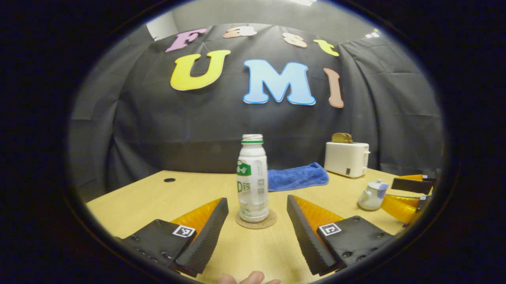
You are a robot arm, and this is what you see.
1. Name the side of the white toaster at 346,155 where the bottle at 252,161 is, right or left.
left
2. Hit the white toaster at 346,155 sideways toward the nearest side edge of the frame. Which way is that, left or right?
right
